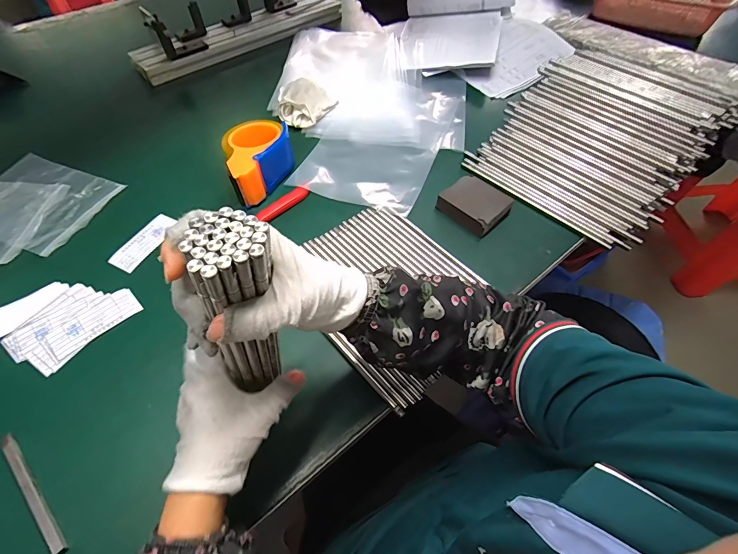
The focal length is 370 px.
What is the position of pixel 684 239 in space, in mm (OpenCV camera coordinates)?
(1001, -120, 1167)

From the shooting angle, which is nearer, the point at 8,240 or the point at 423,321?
the point at 423,321

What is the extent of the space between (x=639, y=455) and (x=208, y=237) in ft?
0.830

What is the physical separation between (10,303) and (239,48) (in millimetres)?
650

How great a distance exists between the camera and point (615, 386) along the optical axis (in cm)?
23.2

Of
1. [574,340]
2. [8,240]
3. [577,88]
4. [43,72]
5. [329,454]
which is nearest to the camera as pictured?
[574,340]

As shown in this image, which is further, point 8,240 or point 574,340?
point 8,240

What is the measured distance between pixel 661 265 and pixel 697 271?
10.7cm

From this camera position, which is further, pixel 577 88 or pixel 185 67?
pixel 185 67

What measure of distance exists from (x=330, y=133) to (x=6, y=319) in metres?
0.508

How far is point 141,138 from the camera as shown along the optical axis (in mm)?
780

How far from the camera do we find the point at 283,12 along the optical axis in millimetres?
834

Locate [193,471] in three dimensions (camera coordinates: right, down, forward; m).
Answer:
(-0.124, 0.138, 0.260)

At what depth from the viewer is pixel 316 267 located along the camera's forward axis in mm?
252

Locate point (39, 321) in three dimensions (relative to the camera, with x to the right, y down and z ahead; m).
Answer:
(-0.387, 0.053, 0.431)

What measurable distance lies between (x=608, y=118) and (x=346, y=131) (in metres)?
0.409

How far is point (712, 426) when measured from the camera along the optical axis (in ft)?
0.602

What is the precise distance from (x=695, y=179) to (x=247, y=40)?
151.7 cm

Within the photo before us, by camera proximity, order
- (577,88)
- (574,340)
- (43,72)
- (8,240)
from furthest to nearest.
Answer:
(43,72) > (577,88) > (8,240) > (574,340)

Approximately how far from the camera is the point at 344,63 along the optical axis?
74.5 cm

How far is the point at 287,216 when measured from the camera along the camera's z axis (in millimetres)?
520

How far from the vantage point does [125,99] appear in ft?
2.431

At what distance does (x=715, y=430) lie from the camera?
18.0cm
